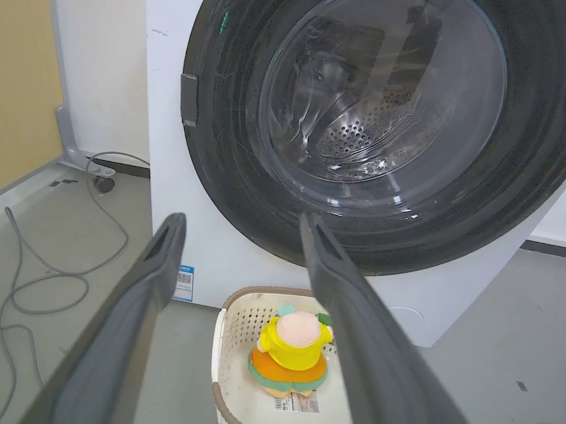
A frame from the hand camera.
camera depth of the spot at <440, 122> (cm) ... 42.9
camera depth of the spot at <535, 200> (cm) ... 40.0
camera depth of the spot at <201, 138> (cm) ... 37.6
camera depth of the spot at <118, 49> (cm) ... 81.2
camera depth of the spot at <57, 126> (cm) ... 86.6
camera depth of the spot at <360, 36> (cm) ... 36.4
